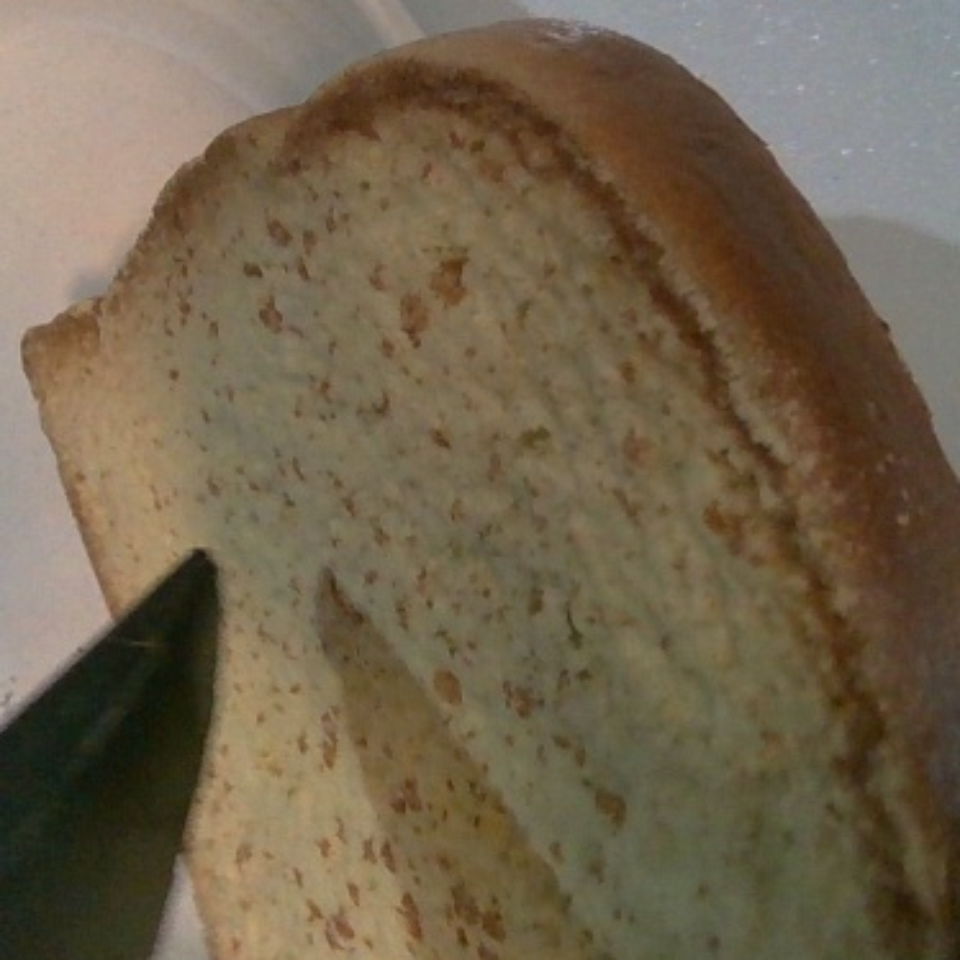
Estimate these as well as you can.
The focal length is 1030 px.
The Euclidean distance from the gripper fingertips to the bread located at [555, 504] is 0.03 m.
